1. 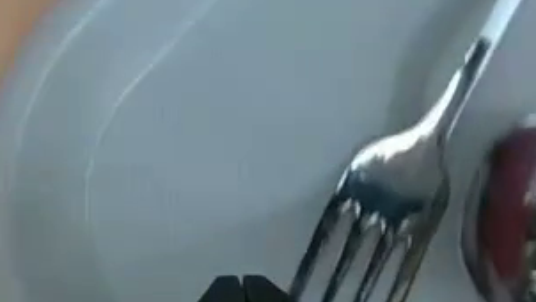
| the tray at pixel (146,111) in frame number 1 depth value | 6 inches |
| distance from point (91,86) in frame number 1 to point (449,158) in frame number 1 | 4 inches |
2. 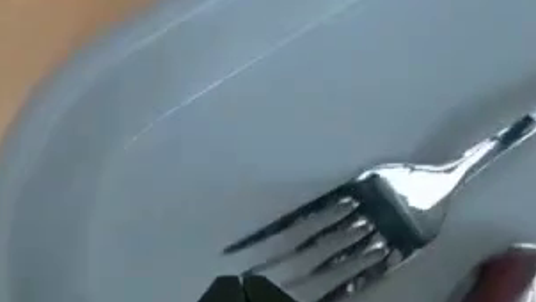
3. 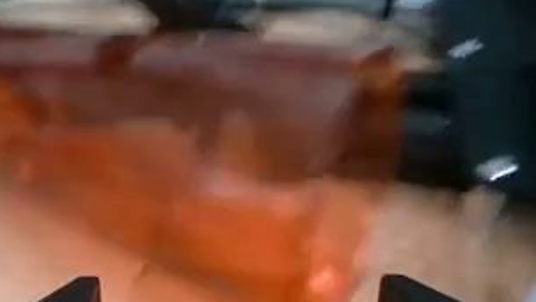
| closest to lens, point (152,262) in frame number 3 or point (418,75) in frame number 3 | Point (152,262) in frame number 3 |
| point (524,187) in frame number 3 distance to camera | 9 inches |
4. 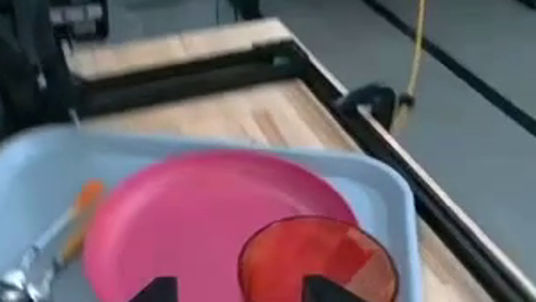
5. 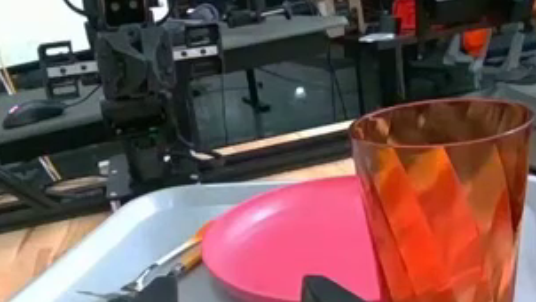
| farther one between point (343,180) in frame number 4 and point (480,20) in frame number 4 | Point (480,20) in frame number 4 |
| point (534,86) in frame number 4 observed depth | 100 inches |
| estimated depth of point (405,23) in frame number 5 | 99 inches |
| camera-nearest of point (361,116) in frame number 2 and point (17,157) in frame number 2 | Point (17,157) in frame number 2 |
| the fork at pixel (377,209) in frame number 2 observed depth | 6 inches |
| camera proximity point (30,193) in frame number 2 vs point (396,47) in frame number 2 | Point (30,193) in frame number 2 |
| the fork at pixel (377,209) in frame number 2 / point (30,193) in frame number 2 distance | 3 inches |
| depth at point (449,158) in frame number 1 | 6 inches |
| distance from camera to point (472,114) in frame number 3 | 10 inches |
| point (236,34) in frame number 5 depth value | 49 inches |
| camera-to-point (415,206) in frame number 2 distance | 6 inches |
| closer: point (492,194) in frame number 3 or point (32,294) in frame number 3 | Point (32,294) in frame number 3 |
